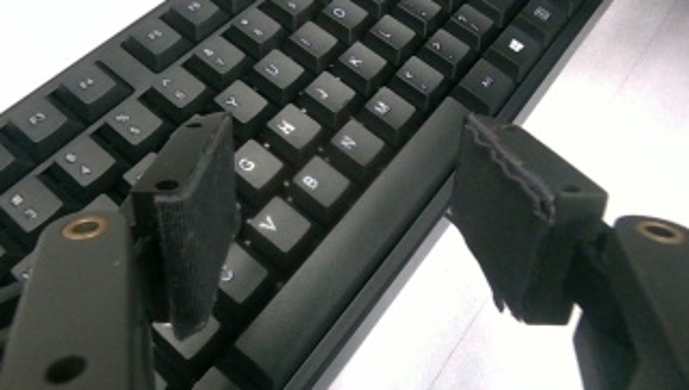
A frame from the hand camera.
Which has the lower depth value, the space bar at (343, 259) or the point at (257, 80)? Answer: space bar at (343, 259)
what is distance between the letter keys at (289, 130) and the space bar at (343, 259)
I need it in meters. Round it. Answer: 0.05
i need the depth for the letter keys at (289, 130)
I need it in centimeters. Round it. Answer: 15
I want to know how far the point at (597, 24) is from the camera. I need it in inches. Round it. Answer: 9
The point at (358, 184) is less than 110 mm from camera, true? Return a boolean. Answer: False
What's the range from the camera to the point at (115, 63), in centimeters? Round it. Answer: 15
